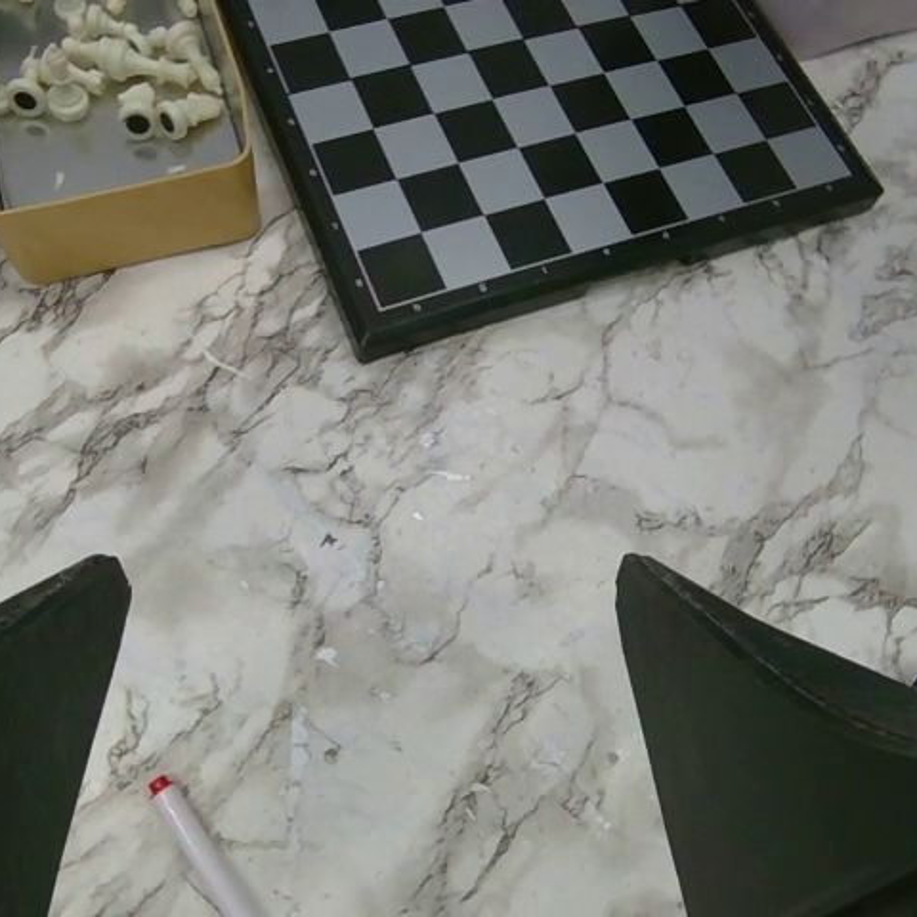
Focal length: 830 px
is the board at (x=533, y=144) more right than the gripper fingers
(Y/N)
Y
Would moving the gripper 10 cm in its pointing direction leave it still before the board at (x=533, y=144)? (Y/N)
Y
